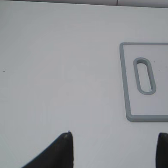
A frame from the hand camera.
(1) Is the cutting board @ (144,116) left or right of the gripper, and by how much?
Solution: 58 mm right
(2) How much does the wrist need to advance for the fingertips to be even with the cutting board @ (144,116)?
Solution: around 252 mm
